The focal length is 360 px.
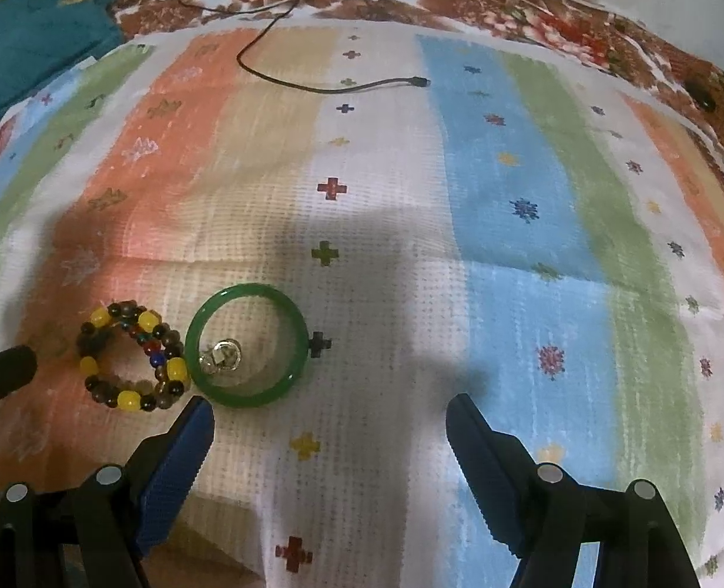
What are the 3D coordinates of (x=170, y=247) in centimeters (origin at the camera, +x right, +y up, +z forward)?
(-13.1, 3.4, 22.3)

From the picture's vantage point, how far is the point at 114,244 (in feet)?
0.725

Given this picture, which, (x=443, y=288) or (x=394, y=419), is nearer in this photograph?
(x=394, y=419)

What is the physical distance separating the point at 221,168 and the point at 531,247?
0.238m

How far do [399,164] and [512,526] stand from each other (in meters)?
0.249

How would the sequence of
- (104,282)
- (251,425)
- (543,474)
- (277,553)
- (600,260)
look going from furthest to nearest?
(600,260), (104,282), (251,425), (277,553), (543,474)

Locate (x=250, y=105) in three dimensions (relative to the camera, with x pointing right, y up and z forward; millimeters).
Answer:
(-103, 182, 301)

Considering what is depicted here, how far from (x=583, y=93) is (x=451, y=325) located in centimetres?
44.2

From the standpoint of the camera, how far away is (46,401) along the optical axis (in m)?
0.159

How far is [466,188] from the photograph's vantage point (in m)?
0.254

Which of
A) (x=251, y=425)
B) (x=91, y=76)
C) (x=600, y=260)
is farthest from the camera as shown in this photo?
(x=91, y=76)

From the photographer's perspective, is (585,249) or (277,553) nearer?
(277,553)

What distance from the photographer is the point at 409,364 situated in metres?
0.191

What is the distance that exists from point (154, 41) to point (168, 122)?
0.296 meters

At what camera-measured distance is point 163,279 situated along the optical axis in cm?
21.2

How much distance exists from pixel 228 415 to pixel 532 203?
0.837ft

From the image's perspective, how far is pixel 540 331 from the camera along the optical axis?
0.201m

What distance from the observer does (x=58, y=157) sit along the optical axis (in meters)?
0.271

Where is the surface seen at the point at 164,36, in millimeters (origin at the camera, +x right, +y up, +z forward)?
(-308, 427, 409)

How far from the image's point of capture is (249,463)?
6.45 inches

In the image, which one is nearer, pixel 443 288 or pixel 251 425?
pixel 251 425

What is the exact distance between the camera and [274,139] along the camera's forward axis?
0.276 meters
